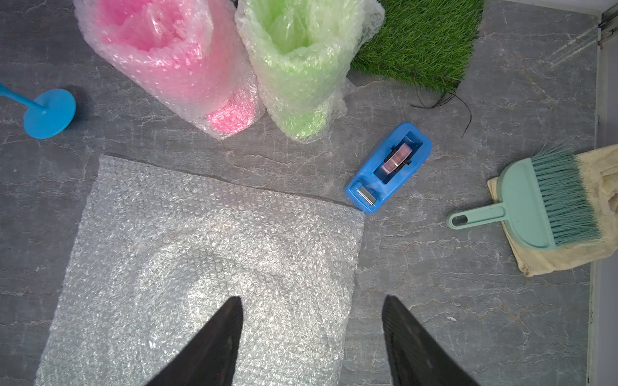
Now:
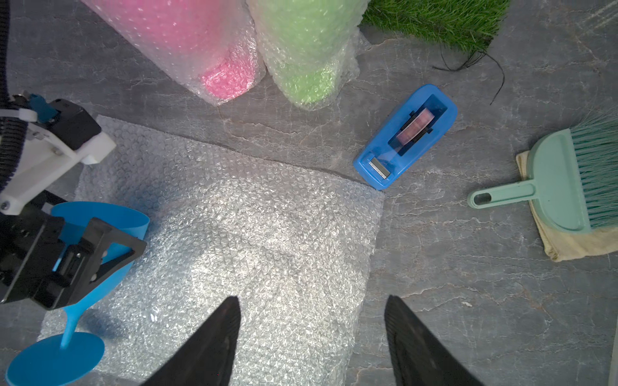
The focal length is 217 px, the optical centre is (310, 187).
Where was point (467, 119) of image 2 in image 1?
[443, 149]
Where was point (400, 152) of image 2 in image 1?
[384, 181]
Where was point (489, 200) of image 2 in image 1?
[465, 221]
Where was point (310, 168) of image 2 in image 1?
[301, 194]
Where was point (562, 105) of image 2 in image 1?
[523, 137]
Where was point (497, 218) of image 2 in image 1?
[474, 238]
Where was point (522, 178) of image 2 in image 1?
[494, 201]
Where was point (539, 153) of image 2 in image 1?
[506, 179]
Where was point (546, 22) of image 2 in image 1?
[504, 67]
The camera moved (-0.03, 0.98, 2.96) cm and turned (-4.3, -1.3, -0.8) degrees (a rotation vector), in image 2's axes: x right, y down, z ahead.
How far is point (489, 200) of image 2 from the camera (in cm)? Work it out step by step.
Match in image 1: (465, 221)
Lens distortion: small
With the camera's turn undone = (465, 221) rotated by (4.3, 1.3, 0.8) degrees = (471, 207)
Parallax in x = 471 - 489 = -18 px
Pixels from centre = 471 - 310 = 161 px
Depth = (focal length · move right - pixels from centre · move ahead) / parallax = (217 · (-0.03) - 161 · 2.96) / (-18) = (-6.51 - 476.56) / (-18) = -483.07 / (-18) = 26.8 cm
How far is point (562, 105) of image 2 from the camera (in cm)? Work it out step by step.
Match in image 1: (523, 137)
Lens distortion: small
With the camera's turn undone = (523, 137) rotated by (4.3, 1.3, 0.8) degrees = (538, 121)
Parallax in x = 538 - 562 = -24 px
Pixels from centre = 538 - 310 = 228 px
Depth = (focal length · move right - pixels from centre · move ahead) / parallax = (217 · (-0.03) - 228 · 2.96) / (-24) = (-6.51 - 674.88) / (-24) = -681.39 / (-24) = 28.4 cm
